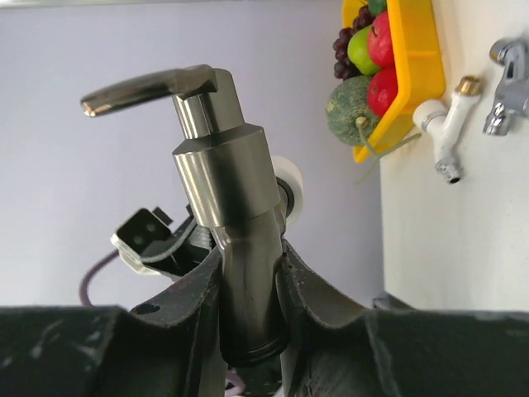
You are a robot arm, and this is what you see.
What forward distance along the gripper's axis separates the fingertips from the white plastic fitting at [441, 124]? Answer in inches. 9.1 inches
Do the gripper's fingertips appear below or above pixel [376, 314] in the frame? above
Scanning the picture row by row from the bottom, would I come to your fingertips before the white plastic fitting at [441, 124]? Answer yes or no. yes
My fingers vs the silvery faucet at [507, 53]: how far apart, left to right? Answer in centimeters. 21.4 centimeters to the right
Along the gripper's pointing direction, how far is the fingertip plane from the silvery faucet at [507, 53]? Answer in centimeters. 19.4 centimeters
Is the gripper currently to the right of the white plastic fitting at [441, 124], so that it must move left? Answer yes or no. no
